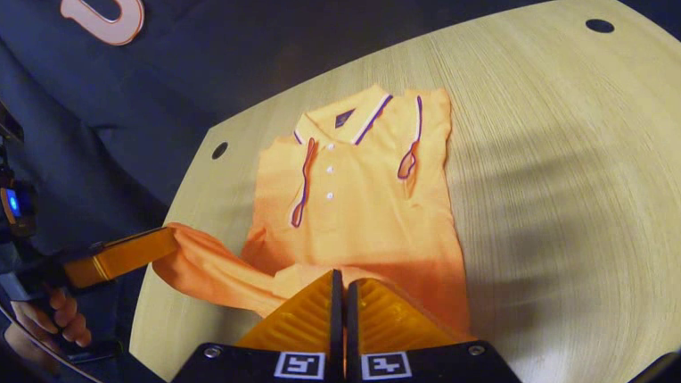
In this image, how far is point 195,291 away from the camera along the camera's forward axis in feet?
0.761

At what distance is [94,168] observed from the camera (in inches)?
23.29

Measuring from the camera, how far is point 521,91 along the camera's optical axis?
0.287 m

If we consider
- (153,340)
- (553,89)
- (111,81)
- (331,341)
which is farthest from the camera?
(111,81)

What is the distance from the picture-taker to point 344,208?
13.23 inches

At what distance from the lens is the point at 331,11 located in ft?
1.350

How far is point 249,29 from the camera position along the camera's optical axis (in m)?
0.447

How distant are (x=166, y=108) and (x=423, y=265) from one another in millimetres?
794

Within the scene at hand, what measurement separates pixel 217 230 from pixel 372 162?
0.295 metres

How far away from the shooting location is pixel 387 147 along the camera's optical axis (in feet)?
1.172

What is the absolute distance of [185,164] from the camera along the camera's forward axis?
0.762 metres

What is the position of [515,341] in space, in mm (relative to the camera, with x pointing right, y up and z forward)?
(137, -143, 167)

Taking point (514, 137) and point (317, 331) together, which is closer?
point (317, 331)

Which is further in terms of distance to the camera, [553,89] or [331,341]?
[553,89]

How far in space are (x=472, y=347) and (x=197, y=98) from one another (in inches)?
30.92

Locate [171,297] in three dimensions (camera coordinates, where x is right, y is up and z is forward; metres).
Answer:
(-0.298, -0.228, 0.418)

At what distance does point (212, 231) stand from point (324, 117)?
0.299 metres
